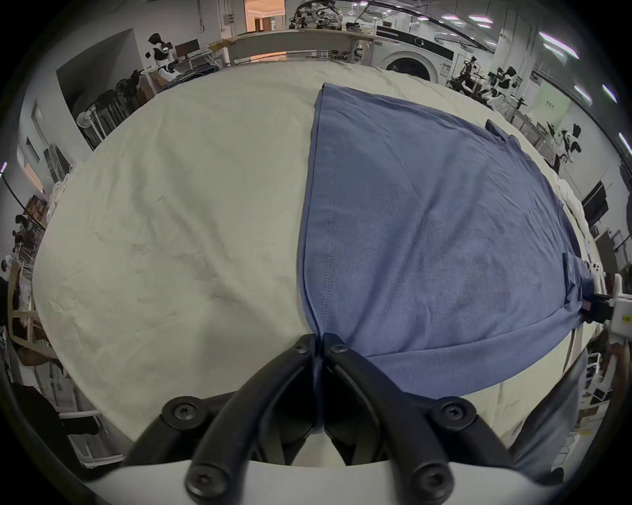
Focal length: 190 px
What depth would a depth sensor at the camera report for pixel [343, 216] (centimeters)? No need to be exact. Reply in plain English. 15 cm, roughly.
Does the camera see pixel [417, 326] at a greater distance than pixel [247, 98]? (Y/N) N
Where along the depth axis is pixel [338, 170], counting from the camera (centimeters)? No need to be exact. Reply in plain English. It's 18 cm away.
Is it the case that pixel [342, 189] is closer to the camera than pixel [414, 344]? (Y/N) N
